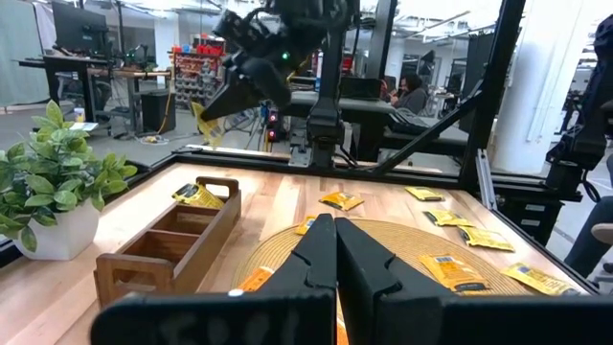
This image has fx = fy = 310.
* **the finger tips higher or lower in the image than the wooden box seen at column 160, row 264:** higher
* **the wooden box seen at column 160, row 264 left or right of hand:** left
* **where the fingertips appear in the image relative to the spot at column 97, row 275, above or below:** above
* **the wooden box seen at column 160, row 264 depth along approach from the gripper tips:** 15 cm
